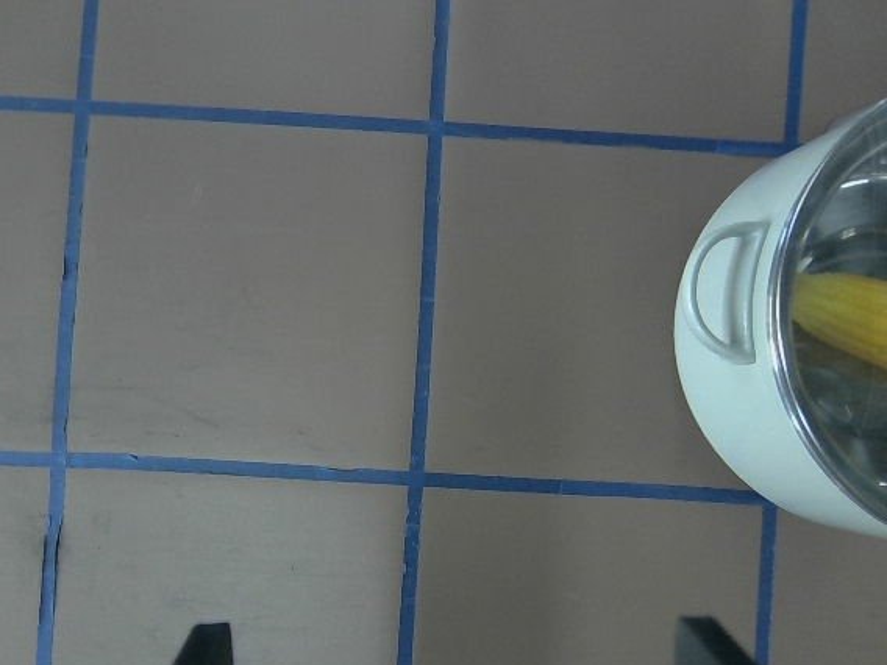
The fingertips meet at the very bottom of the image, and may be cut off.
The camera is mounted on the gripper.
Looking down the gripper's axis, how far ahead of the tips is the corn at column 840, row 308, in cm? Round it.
26 centimetres.
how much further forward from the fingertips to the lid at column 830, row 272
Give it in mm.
288 millimetres.
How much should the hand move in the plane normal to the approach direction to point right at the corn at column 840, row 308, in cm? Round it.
24 centimetres to the right, then 7 centimetres up.
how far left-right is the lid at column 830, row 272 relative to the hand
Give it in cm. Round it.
25 centimetres to the right.
